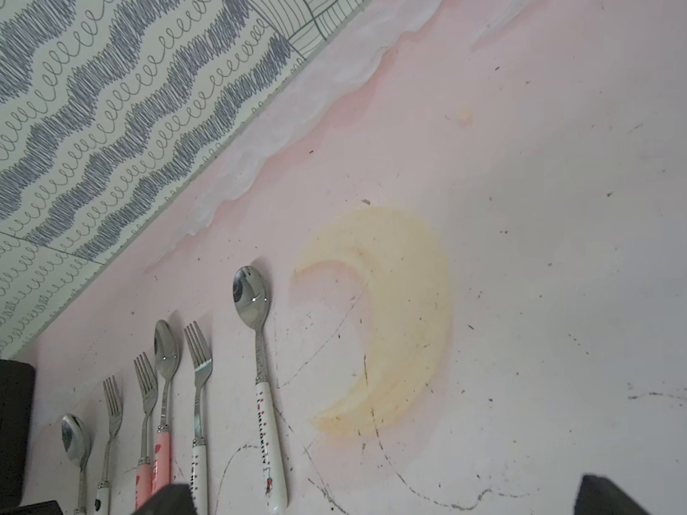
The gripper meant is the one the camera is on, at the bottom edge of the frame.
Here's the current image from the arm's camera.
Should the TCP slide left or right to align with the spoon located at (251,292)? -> That's left.
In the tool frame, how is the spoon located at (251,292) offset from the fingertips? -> Measured from the fingertips in gripper coordinates, the spoon located at (251,292) lies 4.2 inches to the left, 3.3 inches down and 9.2 inches forward.
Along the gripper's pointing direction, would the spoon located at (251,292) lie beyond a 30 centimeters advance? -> No.
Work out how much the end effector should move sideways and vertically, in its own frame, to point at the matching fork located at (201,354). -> To center the matching fork located at (201,354) on the tool axis, the gripper moves 6.5 inches to the left and 5.8 inches down.
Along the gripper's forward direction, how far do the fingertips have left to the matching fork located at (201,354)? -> About 9.5 inches.
